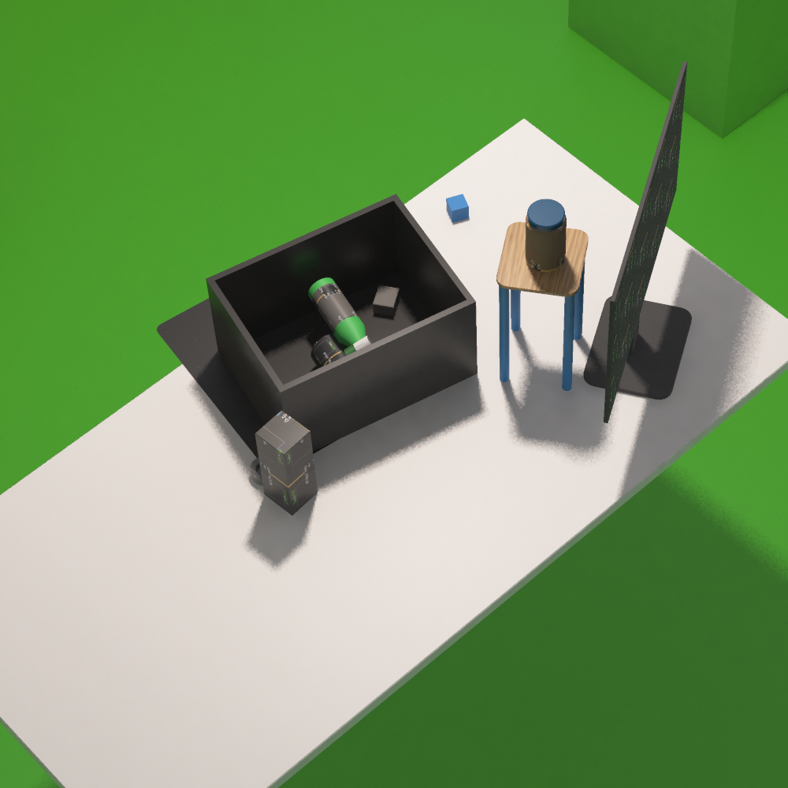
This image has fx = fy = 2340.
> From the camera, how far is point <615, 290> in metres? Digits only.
3.90
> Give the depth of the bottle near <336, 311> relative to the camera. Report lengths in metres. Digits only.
4.36
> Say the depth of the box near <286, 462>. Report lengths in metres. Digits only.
4.11
